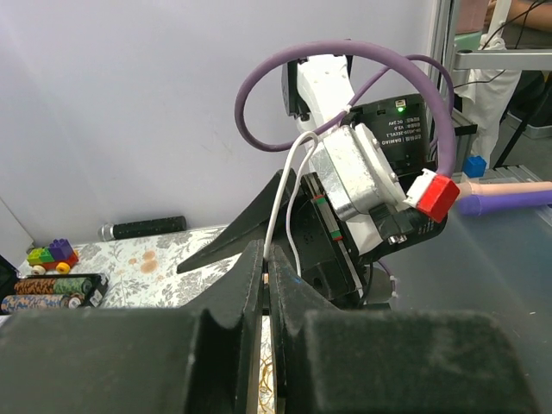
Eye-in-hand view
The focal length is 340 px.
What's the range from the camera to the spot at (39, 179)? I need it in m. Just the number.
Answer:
0.812
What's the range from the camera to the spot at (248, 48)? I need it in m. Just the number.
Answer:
0.651
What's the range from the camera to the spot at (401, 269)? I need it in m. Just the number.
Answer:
0.659
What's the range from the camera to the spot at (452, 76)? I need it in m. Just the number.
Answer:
0.663
